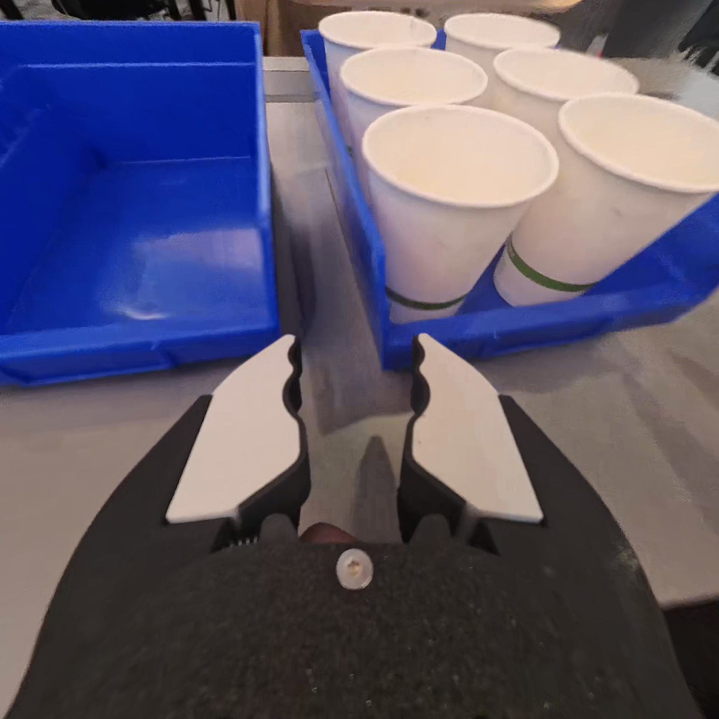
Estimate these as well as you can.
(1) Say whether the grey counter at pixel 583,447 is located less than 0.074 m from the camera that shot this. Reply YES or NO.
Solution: NO.
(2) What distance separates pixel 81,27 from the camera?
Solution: 0.247 m.
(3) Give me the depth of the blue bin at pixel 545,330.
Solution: 0.174 m.
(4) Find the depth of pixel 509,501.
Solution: 0.063 m.
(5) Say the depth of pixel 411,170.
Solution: 0.166 m.
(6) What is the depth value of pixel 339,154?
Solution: 0.157 m.
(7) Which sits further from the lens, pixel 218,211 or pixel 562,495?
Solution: Pixel 218,211.
